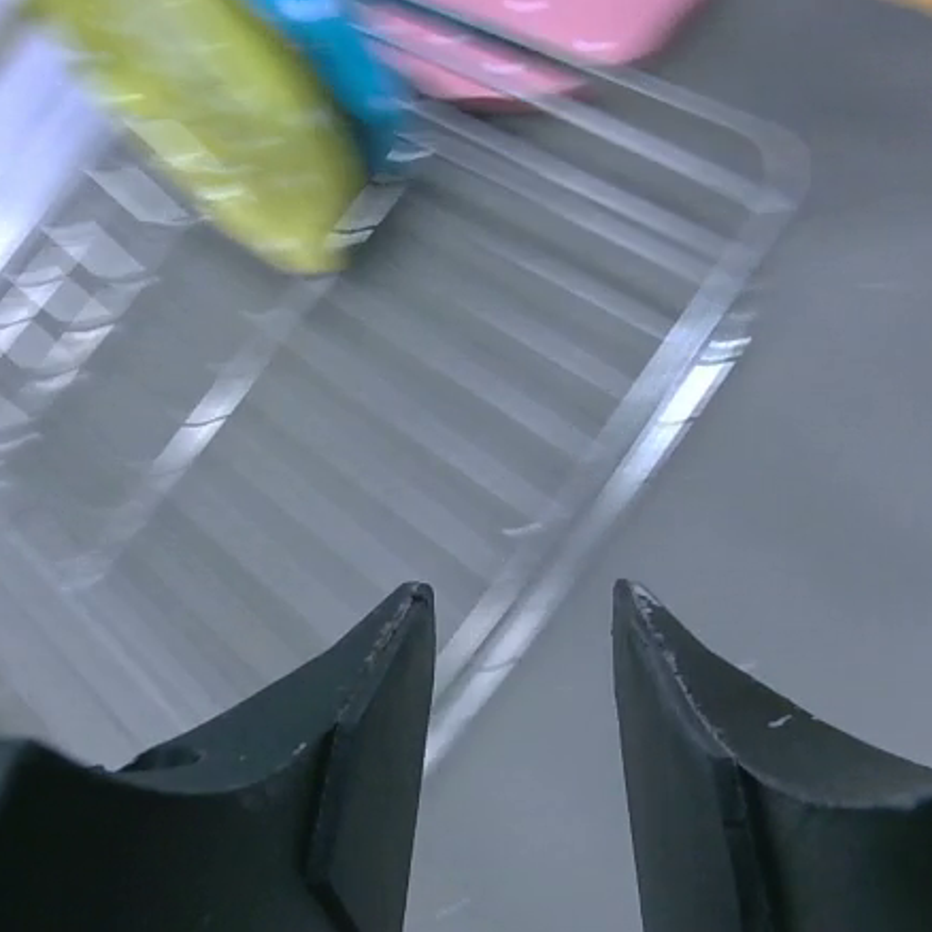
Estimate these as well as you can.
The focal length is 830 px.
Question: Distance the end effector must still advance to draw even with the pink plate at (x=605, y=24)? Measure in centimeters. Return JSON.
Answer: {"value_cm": 36.4}

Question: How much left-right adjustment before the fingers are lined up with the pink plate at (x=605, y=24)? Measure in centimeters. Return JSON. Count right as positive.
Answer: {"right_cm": 4.0}

